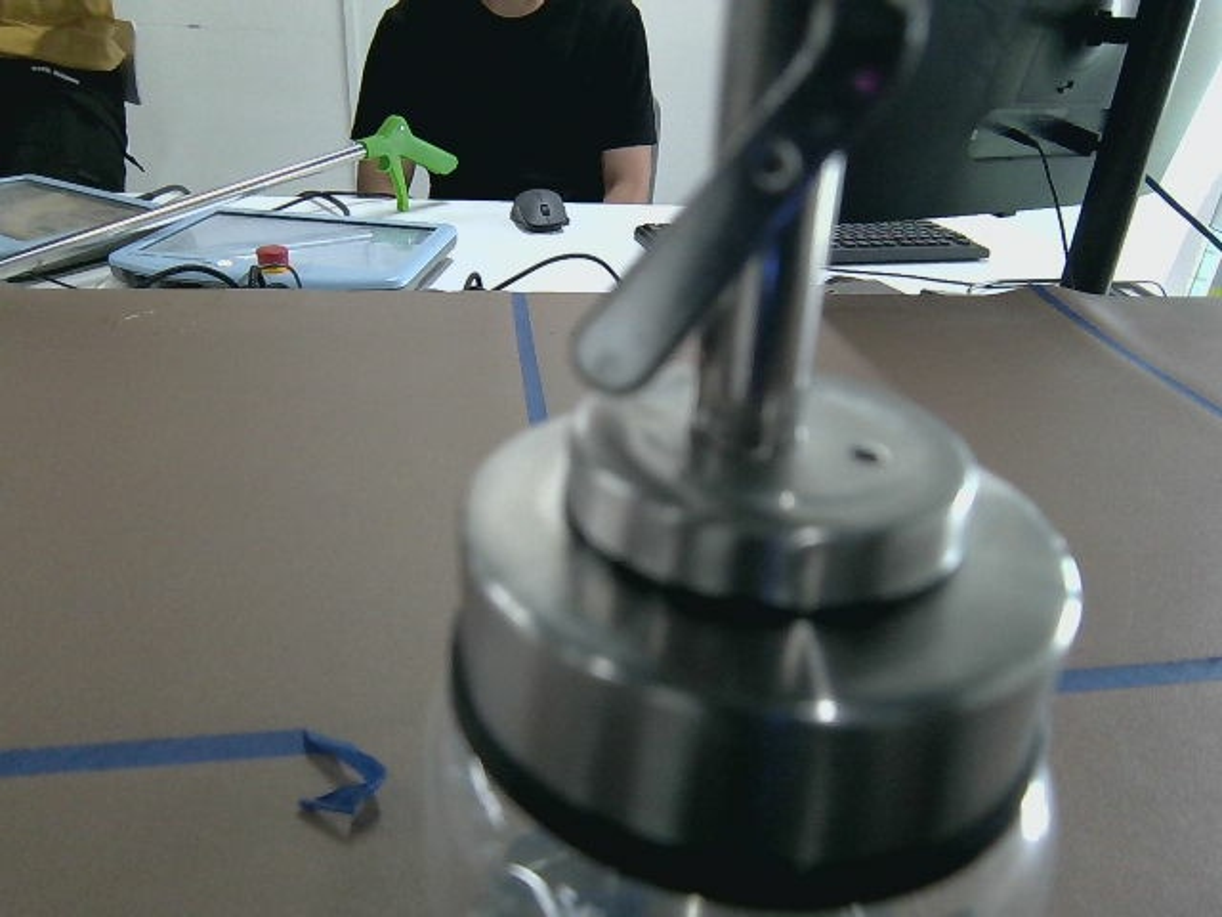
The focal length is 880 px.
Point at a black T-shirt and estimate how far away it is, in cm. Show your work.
Location: (524, 96)
Edge pixels: (359, 100), (652, 100)
Apparent size = 652 - 359 = 293 px
Real size: about 47.4 cm
Distance from the camera = focal length * real size / apparent size = 880 * 47.4 / 293 = 142.4 cm
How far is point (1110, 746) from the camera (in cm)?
28.0
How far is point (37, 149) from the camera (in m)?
1.284
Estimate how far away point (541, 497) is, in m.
0.198
